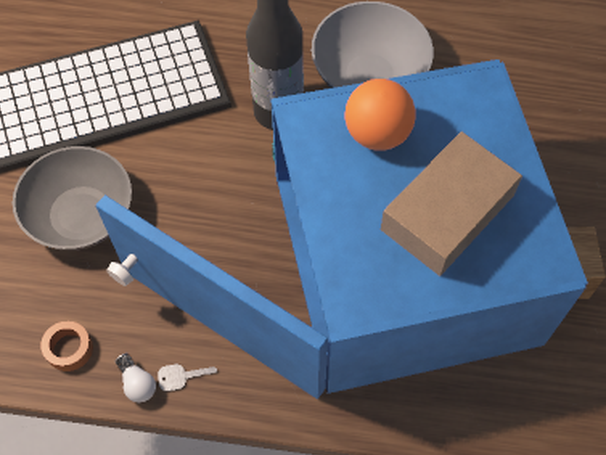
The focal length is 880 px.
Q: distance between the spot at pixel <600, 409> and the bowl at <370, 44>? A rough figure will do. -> 515 millimeters
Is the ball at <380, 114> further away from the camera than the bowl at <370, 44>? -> no
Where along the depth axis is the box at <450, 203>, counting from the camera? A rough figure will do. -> 787 millimeters
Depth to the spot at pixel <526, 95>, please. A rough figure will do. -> 1077 millimeters
